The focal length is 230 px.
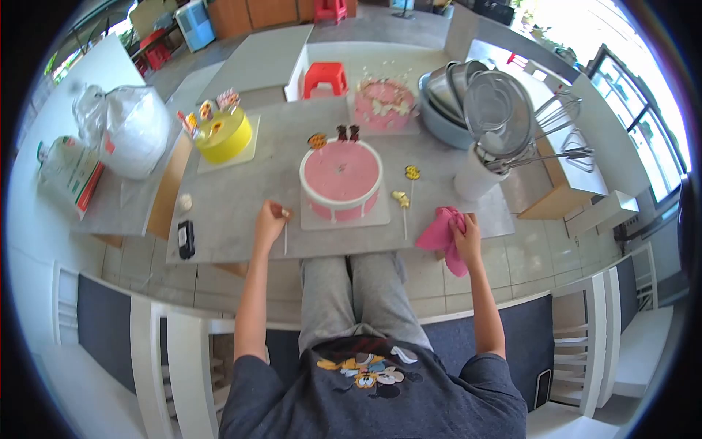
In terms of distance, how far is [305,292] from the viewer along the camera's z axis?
0.507 meters

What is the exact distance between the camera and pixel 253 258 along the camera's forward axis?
1.320 ft

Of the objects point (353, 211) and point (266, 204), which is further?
point (353, 211)

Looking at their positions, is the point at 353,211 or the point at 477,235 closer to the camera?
the point at 477,235

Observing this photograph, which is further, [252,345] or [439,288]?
[439,288]

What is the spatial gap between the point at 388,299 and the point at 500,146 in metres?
0.435

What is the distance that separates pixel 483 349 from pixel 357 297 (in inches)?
12.54

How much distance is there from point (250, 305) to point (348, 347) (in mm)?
213

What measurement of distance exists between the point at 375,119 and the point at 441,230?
1.138 ft

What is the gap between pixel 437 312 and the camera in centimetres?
89.0

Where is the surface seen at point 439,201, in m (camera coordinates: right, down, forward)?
(0.226, -0.065, 0.546)

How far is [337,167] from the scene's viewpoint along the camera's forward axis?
472 millimetres

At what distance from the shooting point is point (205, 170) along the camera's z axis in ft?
1.916

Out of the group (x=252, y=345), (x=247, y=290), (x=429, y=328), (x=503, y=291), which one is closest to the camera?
(x=252, y=345)

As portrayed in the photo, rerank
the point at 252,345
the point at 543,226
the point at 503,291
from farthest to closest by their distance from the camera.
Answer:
the point at 543,226 → the point at 503,291 → the point at 252,345

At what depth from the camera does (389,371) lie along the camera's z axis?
0.276 meters

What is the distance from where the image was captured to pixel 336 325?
0.473 metres

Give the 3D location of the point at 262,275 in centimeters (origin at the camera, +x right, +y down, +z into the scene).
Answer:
(-16.9, 9.2, 39.7)

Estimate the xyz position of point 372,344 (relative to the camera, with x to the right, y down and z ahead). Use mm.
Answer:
(40, 228, 395)

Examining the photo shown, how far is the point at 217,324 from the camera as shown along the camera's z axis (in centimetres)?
44.2

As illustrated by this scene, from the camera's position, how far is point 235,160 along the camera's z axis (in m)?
0.588

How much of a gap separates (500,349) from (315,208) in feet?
1.689

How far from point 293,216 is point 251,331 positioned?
0.285 m
